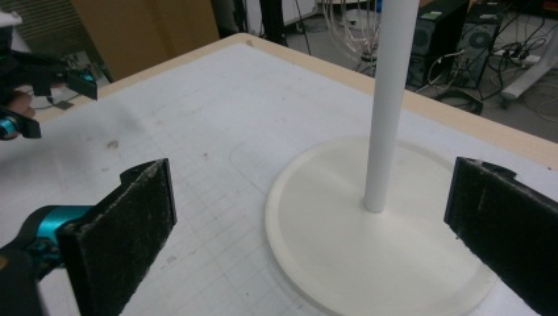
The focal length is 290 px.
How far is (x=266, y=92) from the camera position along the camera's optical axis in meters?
0.471

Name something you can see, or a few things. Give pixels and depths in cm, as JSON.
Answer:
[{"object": "pole", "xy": [387, 99], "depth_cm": 18.4}]

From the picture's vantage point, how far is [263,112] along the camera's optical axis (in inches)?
16.86

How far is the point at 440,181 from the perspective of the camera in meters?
0.279

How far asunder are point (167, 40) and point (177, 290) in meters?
1.856

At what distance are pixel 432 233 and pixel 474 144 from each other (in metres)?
0.150

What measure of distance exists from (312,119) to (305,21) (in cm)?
247.0

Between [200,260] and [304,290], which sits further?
[200,260]

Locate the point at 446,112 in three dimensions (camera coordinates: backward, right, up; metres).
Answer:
(-0.394, 0.232, 0.062)

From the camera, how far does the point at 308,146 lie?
0.358m

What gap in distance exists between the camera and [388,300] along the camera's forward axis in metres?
0.206

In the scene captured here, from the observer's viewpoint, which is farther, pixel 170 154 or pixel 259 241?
pixel 170 154

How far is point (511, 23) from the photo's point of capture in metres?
2.023

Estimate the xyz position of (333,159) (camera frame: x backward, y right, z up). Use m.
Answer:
(-0.321, 0.061, -0.003)

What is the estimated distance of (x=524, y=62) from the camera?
1.580 meters

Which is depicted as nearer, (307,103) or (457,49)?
(307,103)

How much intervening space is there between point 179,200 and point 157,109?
0.222 m

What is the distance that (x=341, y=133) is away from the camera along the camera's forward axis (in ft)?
1.208
